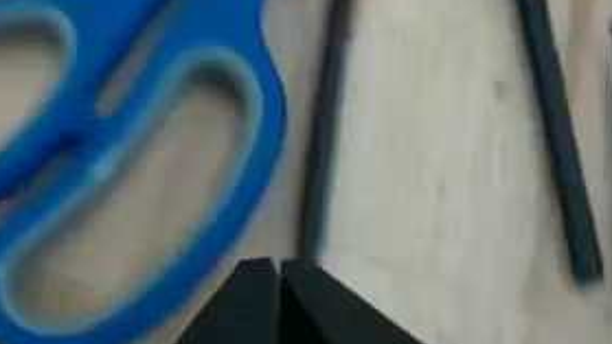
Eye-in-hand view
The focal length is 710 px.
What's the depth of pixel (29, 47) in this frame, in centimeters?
Roughly 12.4 centimeters.

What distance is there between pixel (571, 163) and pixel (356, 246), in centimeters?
Roughly 4.5 centimeters.

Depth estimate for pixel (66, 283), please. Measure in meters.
Roughly 0.115 meters.

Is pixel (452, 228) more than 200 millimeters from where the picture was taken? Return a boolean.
False

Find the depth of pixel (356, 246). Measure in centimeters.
Roughly 12.8 centimeters.

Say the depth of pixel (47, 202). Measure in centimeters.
Roughly 11.2 centimeters.

